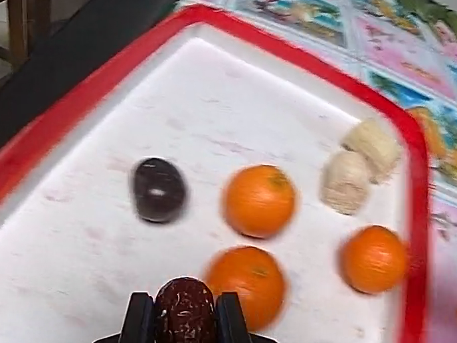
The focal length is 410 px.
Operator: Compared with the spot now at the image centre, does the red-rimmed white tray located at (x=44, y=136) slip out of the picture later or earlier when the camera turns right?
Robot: Earlier
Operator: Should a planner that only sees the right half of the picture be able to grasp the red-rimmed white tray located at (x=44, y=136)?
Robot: No
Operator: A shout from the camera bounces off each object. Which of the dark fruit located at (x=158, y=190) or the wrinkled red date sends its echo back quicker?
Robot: The wrinkled red date
